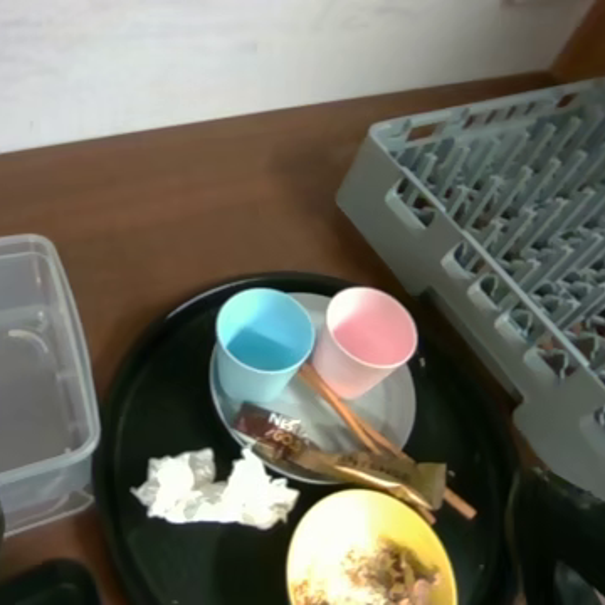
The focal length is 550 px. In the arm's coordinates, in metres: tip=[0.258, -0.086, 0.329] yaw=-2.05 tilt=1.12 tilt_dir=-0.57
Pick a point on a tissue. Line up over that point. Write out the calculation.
Tissue: pixel (207, 488)
Spot straight below the gripper: below the picture
Offset right in the picture: about 0.019 m
Offset up in the picture: about 0.104 m
Picture right, in the arm's axes = (cos(yaw), sin(yaw)) = (cos(-2.05), sin(-2.05)) = (-0.461, -0.887)
Picture up, in the arm's axes = (-sin(yaw), cos(yaw)) = (0.887, -0.461)
Move = offset right * picture right + offset up * picture up = 0.019 * (-0.461, -0.887) + 0.104 * (0.887, -0.461) = (0.083, -0.065) m
Goal = tip + move = (0.258, -0.086) + (0.083, -0.065) = (0.341, -0.151) m
Length of the move = sqrt(0.083^2 + (-0.065)^2) = 0.105 m
Already lined up (within 0.02 m)? 0.105 >= 0.02, so no
